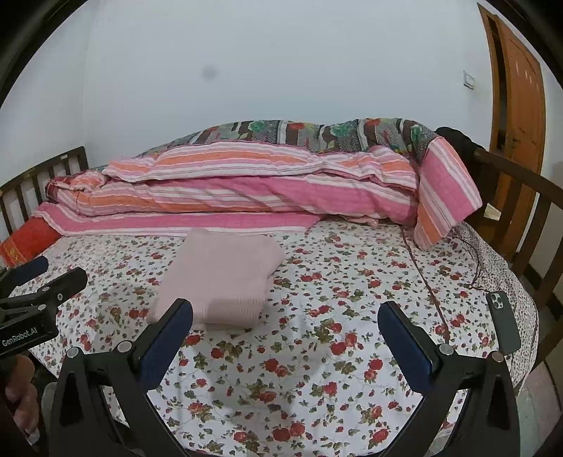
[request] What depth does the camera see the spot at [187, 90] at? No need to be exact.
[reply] That's 68 cm.
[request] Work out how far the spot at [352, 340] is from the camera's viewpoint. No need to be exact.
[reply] Around 27 cm.
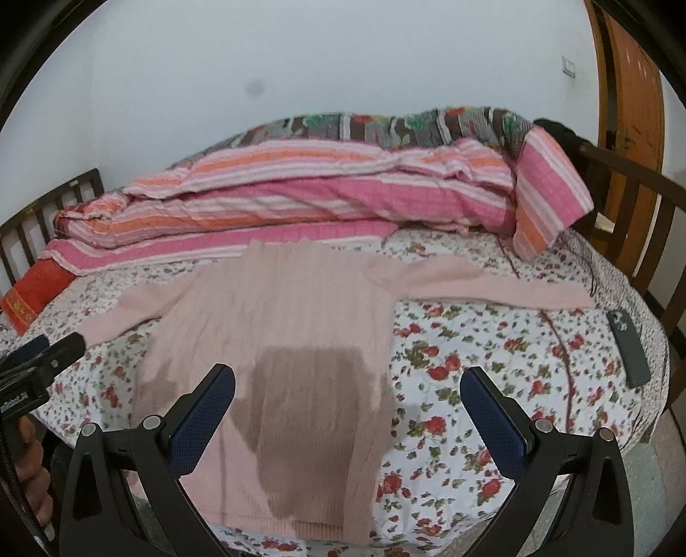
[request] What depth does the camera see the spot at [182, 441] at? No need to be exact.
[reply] That's 6 cm.
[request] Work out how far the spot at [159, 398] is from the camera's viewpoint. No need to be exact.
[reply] Around 25 cm.
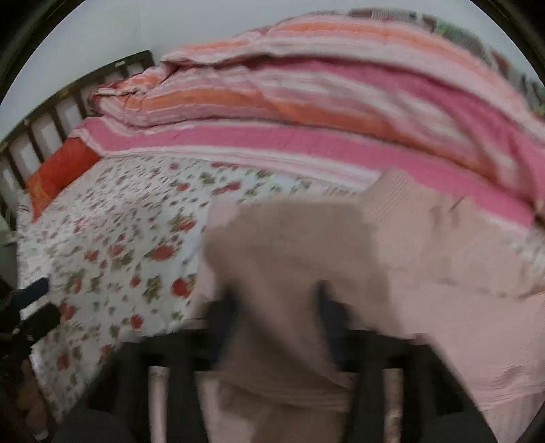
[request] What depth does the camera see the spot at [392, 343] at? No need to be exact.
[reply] That's 6 cm.
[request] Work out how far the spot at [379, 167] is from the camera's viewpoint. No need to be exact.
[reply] Around 23 cm.
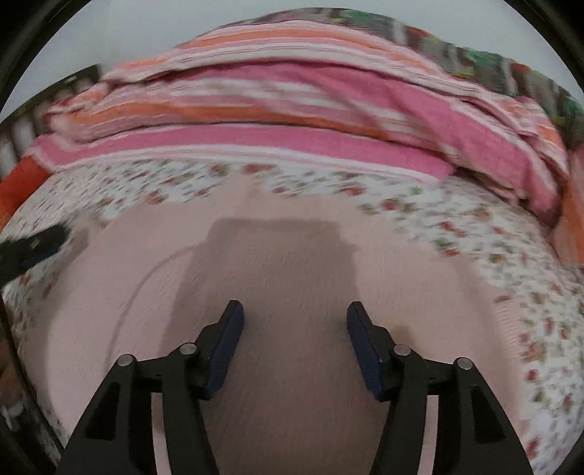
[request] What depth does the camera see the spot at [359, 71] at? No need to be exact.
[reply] That's 23 cm.
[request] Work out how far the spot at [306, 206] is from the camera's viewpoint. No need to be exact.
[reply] Around 22 cm.
